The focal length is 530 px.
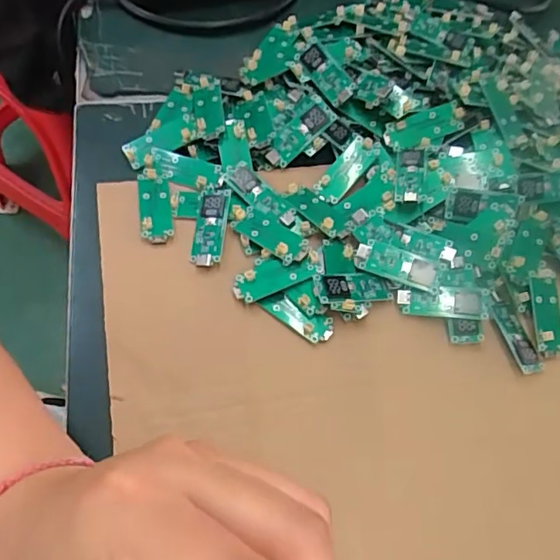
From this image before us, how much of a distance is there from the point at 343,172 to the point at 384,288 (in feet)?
0.273

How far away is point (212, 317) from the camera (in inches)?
11.76

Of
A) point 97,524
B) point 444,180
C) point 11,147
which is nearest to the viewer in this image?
point 97,524

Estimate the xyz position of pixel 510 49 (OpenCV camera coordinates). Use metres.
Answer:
(0.168, -0.166, 0.400)

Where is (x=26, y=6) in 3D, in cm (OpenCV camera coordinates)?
(-29.0, -30.9, 64.9)

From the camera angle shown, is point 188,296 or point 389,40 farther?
point 389,40

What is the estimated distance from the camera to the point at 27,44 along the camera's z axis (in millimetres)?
672

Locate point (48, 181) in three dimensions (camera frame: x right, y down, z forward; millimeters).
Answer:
(-497, -205, 1176)

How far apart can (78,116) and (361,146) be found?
7.46 inches

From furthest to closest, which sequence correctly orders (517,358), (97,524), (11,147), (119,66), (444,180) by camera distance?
(11,147) → (119,66) → (444,180) → (517,358) → (97,524)

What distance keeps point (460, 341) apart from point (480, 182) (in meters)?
0.099

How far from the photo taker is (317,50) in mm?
366

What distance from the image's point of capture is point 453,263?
0.312 m

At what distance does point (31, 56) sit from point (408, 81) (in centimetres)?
52.2

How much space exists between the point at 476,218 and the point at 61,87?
1.975 feet

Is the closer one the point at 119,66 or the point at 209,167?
the point at 209,167

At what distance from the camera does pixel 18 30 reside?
2.194 feet

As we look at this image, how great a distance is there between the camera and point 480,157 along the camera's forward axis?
0.333m

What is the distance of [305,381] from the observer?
11.36 inches

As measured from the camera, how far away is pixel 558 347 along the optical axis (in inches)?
11.78

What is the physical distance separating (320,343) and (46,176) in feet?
3.441

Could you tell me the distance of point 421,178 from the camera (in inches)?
12.88
